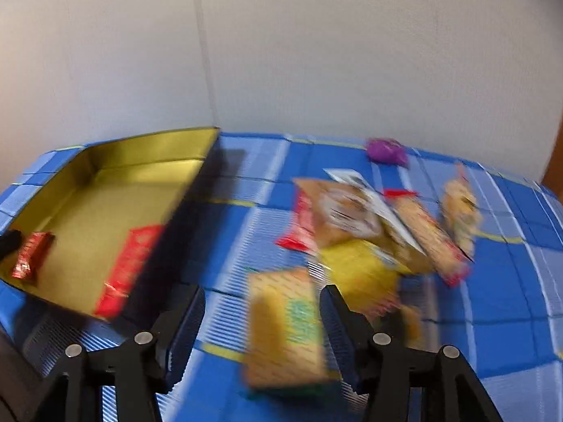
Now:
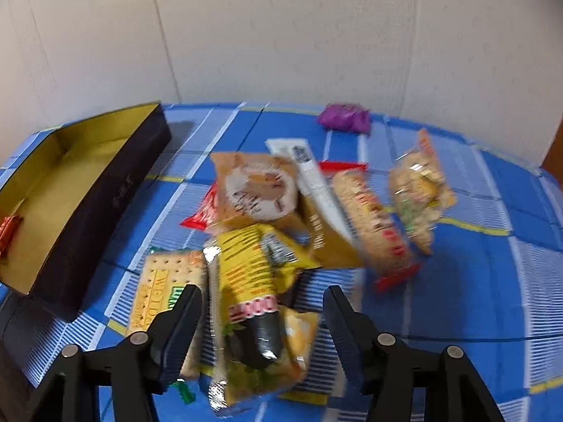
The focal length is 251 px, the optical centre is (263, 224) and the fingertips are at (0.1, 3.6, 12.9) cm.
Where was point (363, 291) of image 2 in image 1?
[437, 292]
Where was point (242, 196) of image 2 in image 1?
[341, 217]
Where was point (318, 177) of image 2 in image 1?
[381, 202]
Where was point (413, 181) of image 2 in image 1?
[456, 203]
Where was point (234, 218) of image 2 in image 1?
[341, 236]
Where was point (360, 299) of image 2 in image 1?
[435, 298]
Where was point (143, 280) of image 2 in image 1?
[254, 299]
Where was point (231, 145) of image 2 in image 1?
[293, 173]
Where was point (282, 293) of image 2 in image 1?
[395, 295]
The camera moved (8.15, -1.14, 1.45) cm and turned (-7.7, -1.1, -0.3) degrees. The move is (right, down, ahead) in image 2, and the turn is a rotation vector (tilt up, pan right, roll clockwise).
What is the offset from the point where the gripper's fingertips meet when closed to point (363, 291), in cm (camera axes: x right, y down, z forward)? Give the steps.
In image 1: (437, 292)
Lens distortion: too large to triangulate
Estimated depth ≈ 16.2 cm
Right of the camera ≈ 7.1 cm
Down from the camera ≈ 4.8 cm
From the fingertips = (right, down, depth) − fingertips = (7.1, 4.8, 16.2) − (0.1, 3.6, 12.9) = (7.0, 1.2, 3.3) cm
Would closing now pinch that exact spot? no
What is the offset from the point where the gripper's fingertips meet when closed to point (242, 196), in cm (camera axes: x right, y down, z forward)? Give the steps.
In image 1: (341, 217)
Lens distortion: small
With the camera's turn undone = (341, 217) rotated by (7.7, 1.1, 0.3) degrees = (347, 183)
Parallax in x = 347 − 242 = 105 px
Pixels from centre = 347 − 263 = 84 px
Depth = (focal length × move right − pixels from centre × move ahead) / parallax = (251 × 8.15 − 84 × 1.45) / 105 = (2045.65 − 121.8) / 105 = 1923.85 / 105 = 18.3 cm
Right of the camera = (x − centre x) × depth / focal length = (242 − 263) × 18.3 / 251 = -1.5 cm
Down from the camera = (y − centre y) × depth / focal length = (196 − 224) × 18.3 / 251 = -2.0 cm
From the fingertips = (right, down, depth) − fingertips = (-1.5, -2.0, 18.3) − (0.1, 3.6, 12.9) = (-1.6, -5.6, 5.4) cm
Would closing now pinch that exact spot? no
